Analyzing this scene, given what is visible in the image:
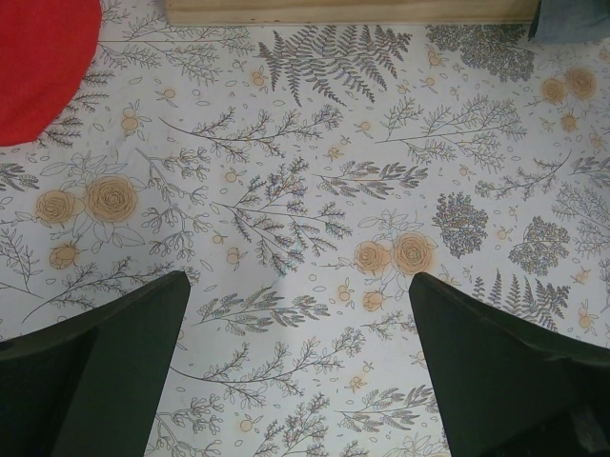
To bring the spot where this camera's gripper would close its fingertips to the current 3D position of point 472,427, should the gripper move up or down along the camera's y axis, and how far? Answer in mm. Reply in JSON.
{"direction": "down", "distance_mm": 33}

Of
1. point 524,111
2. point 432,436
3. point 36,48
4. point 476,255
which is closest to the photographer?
point 36,48

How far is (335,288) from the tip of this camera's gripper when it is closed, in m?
0.175

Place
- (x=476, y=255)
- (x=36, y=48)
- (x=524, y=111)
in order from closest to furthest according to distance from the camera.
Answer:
1. (x=36, y=48)
2. (x=476, y=255)
3. (x=524, y=111)

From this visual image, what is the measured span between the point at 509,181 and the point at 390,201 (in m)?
0.132

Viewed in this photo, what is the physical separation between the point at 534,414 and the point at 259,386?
0.836 feet

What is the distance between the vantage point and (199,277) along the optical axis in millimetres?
299

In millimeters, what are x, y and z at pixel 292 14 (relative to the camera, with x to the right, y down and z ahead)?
(-14, -199, 333)

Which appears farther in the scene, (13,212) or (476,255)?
(476,255)

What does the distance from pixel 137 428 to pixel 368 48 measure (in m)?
0.365

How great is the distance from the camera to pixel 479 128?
1.222 ft

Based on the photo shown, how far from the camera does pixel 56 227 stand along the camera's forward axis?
0.283 metres

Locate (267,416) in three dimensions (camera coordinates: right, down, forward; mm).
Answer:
(-32, 146, 294)

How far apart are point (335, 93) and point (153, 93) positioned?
0.161 meters

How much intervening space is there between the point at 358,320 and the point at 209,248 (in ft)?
0.462

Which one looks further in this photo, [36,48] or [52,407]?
[36,48]

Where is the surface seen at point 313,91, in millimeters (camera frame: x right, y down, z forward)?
(5, -131, 342)

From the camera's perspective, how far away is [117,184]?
0.974ft

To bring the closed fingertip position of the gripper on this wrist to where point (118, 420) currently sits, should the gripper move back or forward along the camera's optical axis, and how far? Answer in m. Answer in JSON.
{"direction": "back", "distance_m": 0.054}

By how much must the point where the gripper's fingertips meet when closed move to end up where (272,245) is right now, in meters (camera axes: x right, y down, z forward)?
(-0.026, -0.009, 0.165)

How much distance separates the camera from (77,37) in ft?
0.953

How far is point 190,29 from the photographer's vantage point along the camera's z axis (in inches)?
12.90

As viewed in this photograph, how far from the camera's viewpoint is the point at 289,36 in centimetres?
34.6

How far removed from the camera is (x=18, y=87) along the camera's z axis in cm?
26.8

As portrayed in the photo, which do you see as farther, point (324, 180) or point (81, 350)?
point (324, 180)

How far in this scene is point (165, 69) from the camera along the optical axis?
12.52 inches

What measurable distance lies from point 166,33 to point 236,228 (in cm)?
18.4
